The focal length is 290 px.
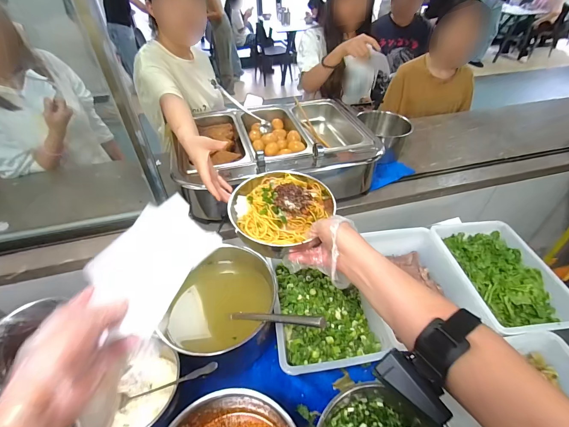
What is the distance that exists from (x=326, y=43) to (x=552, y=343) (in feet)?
3.936

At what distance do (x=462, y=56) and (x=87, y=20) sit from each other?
4.334 ft

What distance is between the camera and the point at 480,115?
1.553 metres

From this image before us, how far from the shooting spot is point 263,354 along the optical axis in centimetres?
55.1

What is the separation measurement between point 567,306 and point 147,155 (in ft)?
3.100

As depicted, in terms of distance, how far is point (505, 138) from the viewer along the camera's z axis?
1418 millimetres

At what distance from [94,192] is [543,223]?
174.0 centimetres

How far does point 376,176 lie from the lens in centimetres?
94.2

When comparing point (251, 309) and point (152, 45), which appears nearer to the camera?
point (251, 309)

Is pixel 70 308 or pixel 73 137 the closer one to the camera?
pixel 70 308

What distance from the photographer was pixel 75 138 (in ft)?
3.435

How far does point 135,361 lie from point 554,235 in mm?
1529

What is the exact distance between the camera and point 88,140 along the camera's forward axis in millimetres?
1102

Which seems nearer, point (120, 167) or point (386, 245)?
point (386, 245)

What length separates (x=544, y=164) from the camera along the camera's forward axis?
1.074 m

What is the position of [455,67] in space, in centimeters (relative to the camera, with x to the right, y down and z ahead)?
(71.9, -61.3, 123.7)

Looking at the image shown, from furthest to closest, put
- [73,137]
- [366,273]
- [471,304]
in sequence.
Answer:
[73,137] → [471,304] → [366,273]

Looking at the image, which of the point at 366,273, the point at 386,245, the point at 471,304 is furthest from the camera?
the point at 386,245

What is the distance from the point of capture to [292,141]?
2.744 feet

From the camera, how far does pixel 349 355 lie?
0.543 m

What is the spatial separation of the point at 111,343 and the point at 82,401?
0.160ft

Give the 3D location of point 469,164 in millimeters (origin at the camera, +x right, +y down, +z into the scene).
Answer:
(615, -164, 977)

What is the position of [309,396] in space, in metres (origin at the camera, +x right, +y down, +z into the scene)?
(0.044, 0.321, 0.516)
